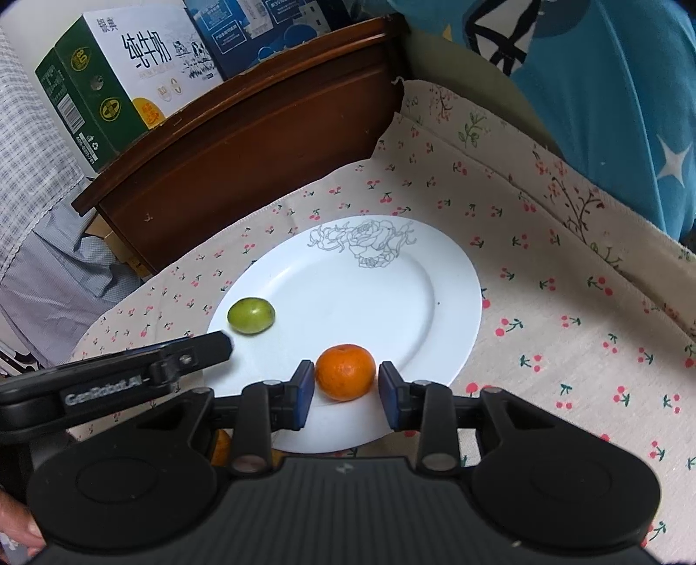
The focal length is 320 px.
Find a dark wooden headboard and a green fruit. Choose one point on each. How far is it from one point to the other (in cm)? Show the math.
Dark wooden headboard: at (260, 144), depth ~ 35.0 cm
Green fruit: at (251, 315), depth ~ 23.4 cm
Gap in the image plane ~ 19.6 cm
Depth gap = 35.0 - 23.4 = 11.6 cm
Total distance = sqrt(gap in the image plane**2 + depth gap**2) = sqrt(19.6**2 + 11.6**2) = 22.8 cm
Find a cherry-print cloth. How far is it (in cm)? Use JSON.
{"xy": [566, 347], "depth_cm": 15.0}
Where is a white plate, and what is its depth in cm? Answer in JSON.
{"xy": [451, 305], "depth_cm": 19.2}
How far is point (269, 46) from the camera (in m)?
0.43
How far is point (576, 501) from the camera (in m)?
0.04
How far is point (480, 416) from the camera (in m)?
0.08
